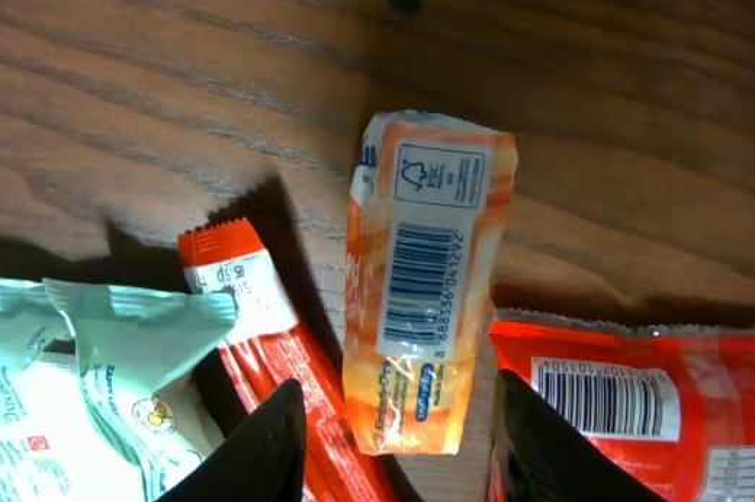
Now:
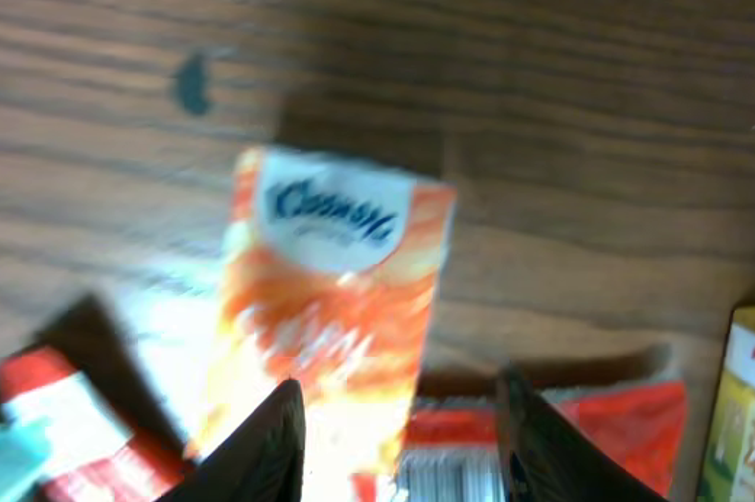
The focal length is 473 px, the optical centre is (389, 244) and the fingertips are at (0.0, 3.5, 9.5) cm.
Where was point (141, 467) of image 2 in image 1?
[304, 351]
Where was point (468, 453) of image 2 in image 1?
[616, 371]
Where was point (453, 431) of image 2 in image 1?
[598, 351]
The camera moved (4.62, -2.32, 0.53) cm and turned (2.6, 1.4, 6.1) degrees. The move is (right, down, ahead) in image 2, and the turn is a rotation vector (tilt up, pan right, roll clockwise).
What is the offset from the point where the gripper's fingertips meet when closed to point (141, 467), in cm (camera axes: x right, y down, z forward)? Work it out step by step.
Same point in image 1: (304, 351)
Lens distortion: small
Corrected for the turn = (304, 351) rotated by (-2.6, -1.4, -6.1) degrees = (304, 384)
Disparity in x = 304 - 141 = 163 px
Pixels from centre = 304 - 389 = -85 px
Depth = (focal length * move right - pixels from centre * move ahead) / disparity = (473 * 4.62 - (-85) * 0.53) / 163 = (2185.26 - (-45.05)) / 163 = 2230.31 / 163 = 13.7 cm
Right of the camera ≈ -7.3 cm
Down from the camera ≈ 6.6 cm
From the fingertips = (right, down, depth) - fingertips = (-7.3, 6.6, 13.7) - (0.0, 3.5, 9.5) = (-7.3, 3.1, 4.2) cm
Between the fingers? no
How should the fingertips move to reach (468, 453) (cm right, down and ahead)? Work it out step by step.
Same point in image 1: (616, 371)
Lens distortion: small
Corrected for the turn = (616, 371) rotated by (-2.6, -1.4, -6.1) degrees = (618, 368)
Disparity in x = 618 - 468 = 150 px
Pixels from centre = 618 - 389 = 229 px
Depth = (focal length * move right - pixels from centre * move ahead) / disparity = (473 * 4.62 - 229 * 0.53) / 150 = (2185.26 - 121.37) / 150 = 2063.89 / 150 = 13.8 cm
Right of the camera = (x - centre x) * depth / focal length = (468 - 389) * 13.8 / 473 = 2.3 cm
Down from the camera = (y - centre y) * depth / focal length = (453 - 244) * 13.8 / 473 = 6.1 cm
From the fingertips = (right, down, depth) - fingertips = (2.3, 6.1, 13.8) - (0.0, 3.5, 9.5) = (2.3, 2.6, 4.3) cm
Between the fingers? no
